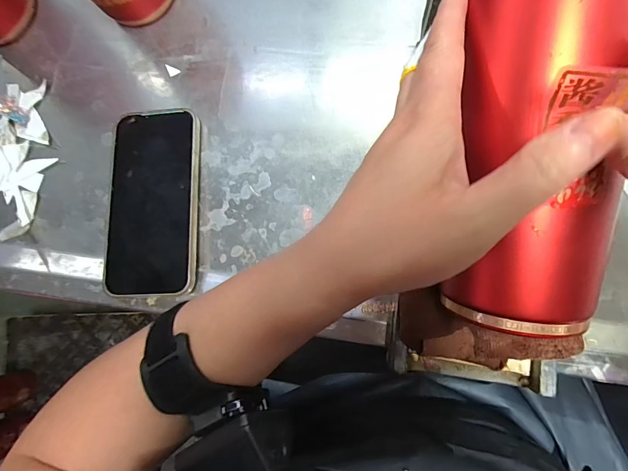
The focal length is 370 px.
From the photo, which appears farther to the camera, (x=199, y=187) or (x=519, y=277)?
(x=199, y=187)

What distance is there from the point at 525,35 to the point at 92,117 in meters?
0.34

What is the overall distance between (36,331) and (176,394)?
100.8 centimetres

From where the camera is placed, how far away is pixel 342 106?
1.000ft

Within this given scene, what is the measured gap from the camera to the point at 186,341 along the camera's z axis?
19.2cm

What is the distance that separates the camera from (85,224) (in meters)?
0.32

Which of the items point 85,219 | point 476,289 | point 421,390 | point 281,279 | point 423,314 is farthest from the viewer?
point 85,219

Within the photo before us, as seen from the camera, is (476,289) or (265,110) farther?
(265,110)

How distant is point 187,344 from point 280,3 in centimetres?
30.3

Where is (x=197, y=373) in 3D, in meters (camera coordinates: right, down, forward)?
(-0.060, 0.071, 0.190)

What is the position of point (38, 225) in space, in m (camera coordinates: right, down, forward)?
(-0.247, -0.009, 0.330)

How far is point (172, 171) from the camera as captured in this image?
0.30 meters

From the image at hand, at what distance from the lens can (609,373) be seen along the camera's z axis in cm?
25.6

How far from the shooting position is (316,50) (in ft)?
1.05

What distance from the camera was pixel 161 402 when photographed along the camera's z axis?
0.646 ft

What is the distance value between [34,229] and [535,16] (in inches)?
15.75

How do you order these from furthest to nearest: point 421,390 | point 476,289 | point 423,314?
point 421,390
point 423,314
point 476,289

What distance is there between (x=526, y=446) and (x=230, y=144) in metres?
0.33

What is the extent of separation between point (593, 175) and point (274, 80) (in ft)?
0.81

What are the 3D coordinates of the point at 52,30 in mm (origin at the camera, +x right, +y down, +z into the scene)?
(-256, -200, 359)

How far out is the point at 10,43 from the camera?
35.9cm

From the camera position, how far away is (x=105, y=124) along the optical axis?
33.8 centimetres

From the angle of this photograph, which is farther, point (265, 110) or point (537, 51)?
point (265, 110)
